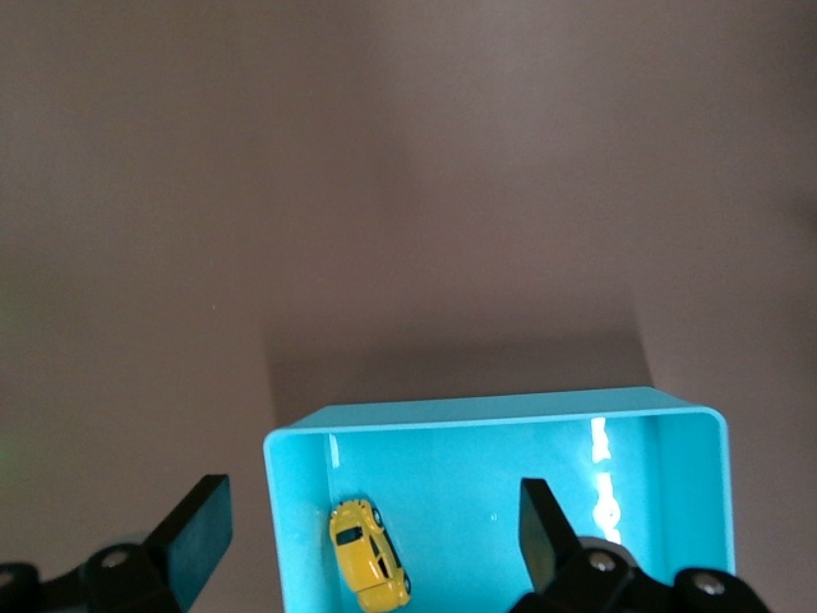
### Distance of the yellow beetle car at (373, 571) from the gripper fingertips (cm)? Just the number.
31.8

